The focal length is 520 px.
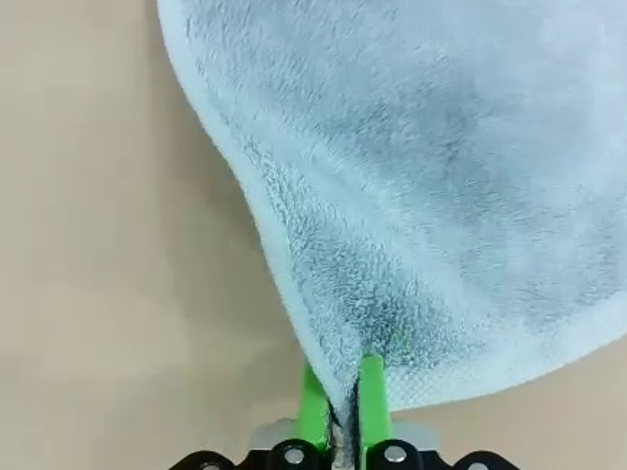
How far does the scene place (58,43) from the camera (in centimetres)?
13.9

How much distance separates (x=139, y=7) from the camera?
13.9 centimetres

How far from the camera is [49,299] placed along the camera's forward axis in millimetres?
163

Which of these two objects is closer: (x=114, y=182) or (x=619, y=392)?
(x=114, y=182)

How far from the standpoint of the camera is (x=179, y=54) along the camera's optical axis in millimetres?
141

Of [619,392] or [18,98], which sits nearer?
[18,98]

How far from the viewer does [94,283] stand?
0.163 metres

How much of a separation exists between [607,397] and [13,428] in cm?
25.9

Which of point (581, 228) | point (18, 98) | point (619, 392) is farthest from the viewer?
point (619, 392)

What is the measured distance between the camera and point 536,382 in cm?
19.9

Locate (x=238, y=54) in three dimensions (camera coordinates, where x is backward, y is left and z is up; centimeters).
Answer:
(-14.1, 2.1, 5.1)

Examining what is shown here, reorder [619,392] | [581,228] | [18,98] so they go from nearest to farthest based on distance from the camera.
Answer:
[18,98] < [581,228] < [619,392]

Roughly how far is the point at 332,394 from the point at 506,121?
99mm

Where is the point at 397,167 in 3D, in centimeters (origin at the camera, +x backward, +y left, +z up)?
(-15.6, -2.5, 2.0)

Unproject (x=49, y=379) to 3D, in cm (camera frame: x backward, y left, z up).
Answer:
(-17.2, 9.8, -5.2)

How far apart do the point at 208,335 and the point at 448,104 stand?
0.108 meters

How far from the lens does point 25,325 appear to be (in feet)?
0.538

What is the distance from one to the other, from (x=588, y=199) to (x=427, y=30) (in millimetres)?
84

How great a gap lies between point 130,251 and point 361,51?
0.309 ft

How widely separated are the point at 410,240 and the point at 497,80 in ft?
0.190

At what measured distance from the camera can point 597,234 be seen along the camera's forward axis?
175mm

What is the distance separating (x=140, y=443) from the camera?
184mm

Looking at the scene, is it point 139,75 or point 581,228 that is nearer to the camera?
point 139,75
